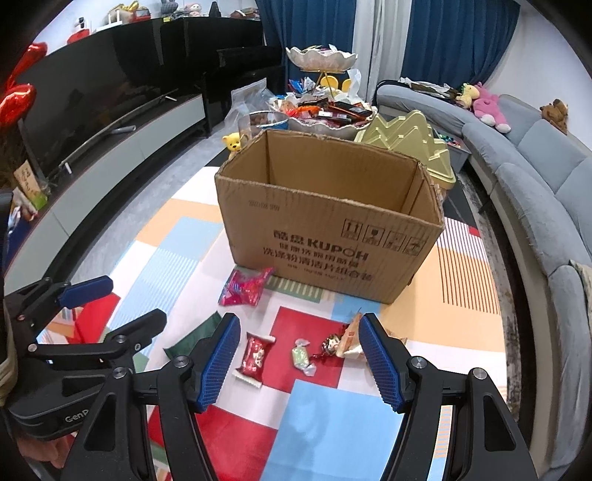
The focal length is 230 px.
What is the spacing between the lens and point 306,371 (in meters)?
0.24

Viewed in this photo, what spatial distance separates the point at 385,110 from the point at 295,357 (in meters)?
1.92

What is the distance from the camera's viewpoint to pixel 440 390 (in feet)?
0.20

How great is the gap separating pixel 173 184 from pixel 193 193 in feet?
3.06

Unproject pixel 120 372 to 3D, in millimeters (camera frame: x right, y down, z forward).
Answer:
(-74, 48, 62)

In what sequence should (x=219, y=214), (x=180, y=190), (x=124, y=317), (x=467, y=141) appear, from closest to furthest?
1. (x=124, y=317)
2. (x=219, y=214)
3. (x=180, y=190)
4. (x=467, y=141)

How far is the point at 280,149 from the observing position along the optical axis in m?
0.31

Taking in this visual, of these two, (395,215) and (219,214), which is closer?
(395,215)

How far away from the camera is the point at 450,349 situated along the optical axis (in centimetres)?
25.0

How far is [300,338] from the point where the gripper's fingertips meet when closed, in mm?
142

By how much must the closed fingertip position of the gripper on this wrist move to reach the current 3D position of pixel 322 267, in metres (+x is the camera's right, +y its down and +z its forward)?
(0.026, -0.022, 0.136)

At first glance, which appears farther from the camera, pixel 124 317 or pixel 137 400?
pixel 124 317

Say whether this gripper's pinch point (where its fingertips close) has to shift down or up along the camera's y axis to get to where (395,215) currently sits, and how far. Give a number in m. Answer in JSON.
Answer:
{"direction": "up", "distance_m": 0.070}

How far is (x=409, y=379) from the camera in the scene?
0.07 metres

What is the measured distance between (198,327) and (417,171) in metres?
0.35

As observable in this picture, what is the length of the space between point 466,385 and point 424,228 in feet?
0.47

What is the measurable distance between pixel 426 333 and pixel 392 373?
0.795ft

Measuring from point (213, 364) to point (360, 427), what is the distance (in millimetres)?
215

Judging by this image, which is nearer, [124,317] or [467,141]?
[124,317]

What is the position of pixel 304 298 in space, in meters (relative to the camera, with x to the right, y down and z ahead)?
(0.006, 0.059, 0.301)

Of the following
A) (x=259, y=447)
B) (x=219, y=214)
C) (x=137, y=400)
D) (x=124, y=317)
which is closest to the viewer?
(x=137, y=400)

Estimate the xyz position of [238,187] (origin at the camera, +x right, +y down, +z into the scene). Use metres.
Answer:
(-0.059, -0.065, 0.208)

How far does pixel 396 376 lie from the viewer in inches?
2.94

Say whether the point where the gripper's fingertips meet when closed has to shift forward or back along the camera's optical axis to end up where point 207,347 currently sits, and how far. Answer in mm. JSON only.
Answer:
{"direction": "back", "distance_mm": 40}

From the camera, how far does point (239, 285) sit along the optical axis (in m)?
0.27

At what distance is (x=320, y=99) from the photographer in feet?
1.85

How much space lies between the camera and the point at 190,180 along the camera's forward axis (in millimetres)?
475
